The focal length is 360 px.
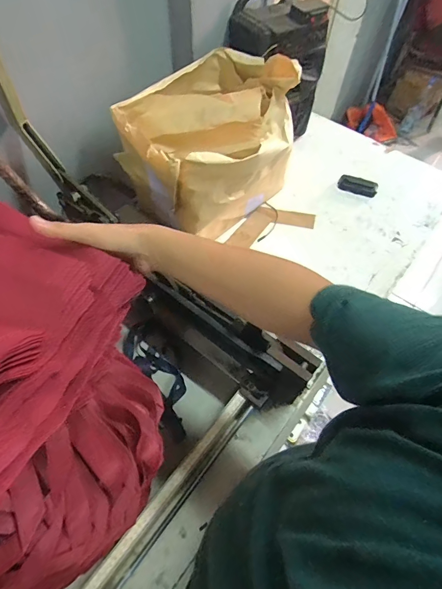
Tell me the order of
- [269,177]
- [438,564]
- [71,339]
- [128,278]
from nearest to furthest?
[438,564]
[71,339]
[128,278]
[269,177]

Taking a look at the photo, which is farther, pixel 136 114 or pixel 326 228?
pixel 326 228

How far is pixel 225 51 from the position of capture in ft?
2.79

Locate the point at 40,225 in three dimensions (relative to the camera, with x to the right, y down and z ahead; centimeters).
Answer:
(-18.2, -7.0, 36.7)

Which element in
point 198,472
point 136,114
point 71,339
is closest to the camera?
point 71,339

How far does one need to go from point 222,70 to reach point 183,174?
14.68 inches

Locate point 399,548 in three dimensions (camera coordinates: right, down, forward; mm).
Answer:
(88, 125, 180)

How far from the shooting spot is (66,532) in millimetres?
368

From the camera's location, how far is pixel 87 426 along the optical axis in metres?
0.41

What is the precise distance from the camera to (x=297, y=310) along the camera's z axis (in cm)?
38.2

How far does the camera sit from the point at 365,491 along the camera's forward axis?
215 millimetres

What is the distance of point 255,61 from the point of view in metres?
0.81

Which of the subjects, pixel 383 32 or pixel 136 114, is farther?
pixel 383 32

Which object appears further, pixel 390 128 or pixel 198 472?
pixel 390 128

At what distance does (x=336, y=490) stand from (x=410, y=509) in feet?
0.16

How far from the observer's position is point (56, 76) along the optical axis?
0.73 m

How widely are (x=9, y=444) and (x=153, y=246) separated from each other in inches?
9.05

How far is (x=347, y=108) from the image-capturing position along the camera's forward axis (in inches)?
94.04

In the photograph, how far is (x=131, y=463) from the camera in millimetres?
413

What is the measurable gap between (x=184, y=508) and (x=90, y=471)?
0.916ft

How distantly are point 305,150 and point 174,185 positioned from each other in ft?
1.86

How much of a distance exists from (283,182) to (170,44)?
0.43 metres

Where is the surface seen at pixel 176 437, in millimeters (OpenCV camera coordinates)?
(-79, 253, 644)
